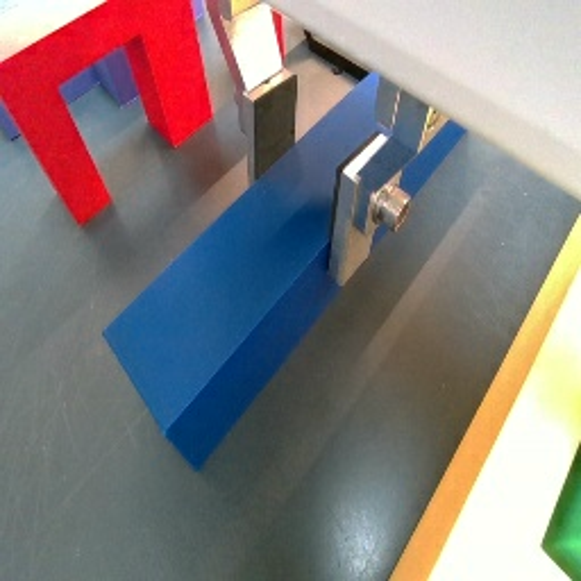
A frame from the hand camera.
* **farther-by pixel (48, 51) vs pixel (166, 420):** 2.9 cm
* **z offset pixel (23, 287) from pixel (284, 312):** 3.2 cm
* **lens-to-pixel (184, 529) distance:** 12.4 cm
* **pixel (282, 205)/pixel (141, 361) closer to camera:** pixel (141, 361)
* **distance between pixel (166, 420) and pixel (23, 287):** 11.2 cm
